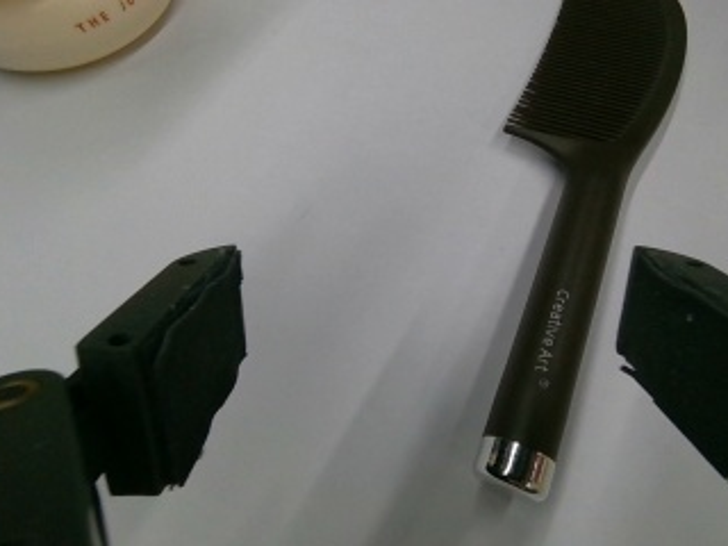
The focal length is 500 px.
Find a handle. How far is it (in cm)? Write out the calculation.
Pixel: (533, 396)
Edge pixels: (522, 321), (586, 338)
Size in pixels = sqrt((586 - 522)^2 + (338 - 321)^2) = 66 px
Physical size: about 1.8 cm
Distance = focal length * physical size / size in pixels = 500 * 1.8 / 66 = 13.6 cm
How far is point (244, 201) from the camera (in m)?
0.171
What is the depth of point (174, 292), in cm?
7.8
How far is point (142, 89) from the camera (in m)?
0.192
